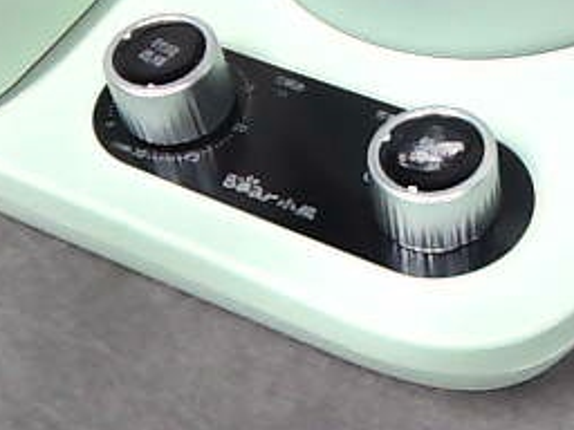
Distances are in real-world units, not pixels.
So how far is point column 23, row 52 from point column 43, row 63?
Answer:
1.0 centimetres
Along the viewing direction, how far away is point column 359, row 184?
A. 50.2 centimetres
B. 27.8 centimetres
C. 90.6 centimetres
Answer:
B
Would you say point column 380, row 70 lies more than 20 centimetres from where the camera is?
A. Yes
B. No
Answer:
A
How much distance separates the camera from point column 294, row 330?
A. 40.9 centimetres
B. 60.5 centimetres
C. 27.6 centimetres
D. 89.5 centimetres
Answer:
C
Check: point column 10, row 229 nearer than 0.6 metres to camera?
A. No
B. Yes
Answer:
B
